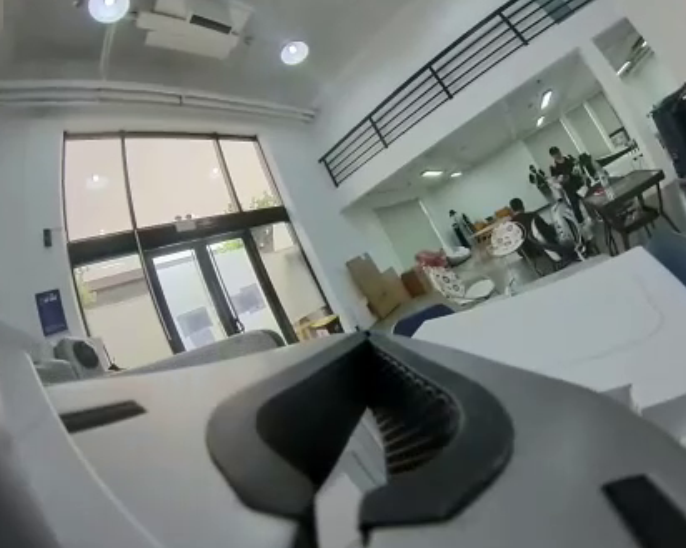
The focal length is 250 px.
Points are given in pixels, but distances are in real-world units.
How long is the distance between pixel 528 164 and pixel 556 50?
117.76 inches

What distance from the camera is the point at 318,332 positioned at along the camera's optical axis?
4.141 meters

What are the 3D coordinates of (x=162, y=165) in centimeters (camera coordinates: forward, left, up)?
(338.1, 293.2, 155.5)

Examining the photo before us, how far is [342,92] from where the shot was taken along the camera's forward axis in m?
4.288

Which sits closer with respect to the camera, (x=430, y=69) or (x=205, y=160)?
(x=430, y=69)

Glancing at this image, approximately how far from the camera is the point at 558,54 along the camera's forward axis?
5.940 feet

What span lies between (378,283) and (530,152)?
4.562 metres

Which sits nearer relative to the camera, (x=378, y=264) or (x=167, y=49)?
(x=167, y=49)

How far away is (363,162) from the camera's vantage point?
4563 mm

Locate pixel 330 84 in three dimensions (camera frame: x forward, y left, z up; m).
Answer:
(4.488, 0.378, 4.050)

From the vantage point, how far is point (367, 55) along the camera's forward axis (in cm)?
363.3

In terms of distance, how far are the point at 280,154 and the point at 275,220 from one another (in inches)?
55.20

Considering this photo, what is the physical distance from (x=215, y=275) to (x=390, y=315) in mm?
3064

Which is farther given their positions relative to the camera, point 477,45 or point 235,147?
point 235,147

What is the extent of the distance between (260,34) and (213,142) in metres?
2.086

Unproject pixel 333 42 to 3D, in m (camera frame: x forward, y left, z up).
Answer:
(3.541, 0.309, 4.315)

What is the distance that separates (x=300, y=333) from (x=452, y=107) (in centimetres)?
441.7

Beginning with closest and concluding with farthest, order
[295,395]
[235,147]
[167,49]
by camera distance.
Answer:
[295,395] < [167,49] < [235,147]

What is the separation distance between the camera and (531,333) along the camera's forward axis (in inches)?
11.43

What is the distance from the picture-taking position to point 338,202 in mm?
5190

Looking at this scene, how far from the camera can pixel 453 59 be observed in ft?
9.015

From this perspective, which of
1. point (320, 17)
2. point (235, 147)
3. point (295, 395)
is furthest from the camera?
point (235, 147)

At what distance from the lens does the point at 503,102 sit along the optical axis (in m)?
2.722
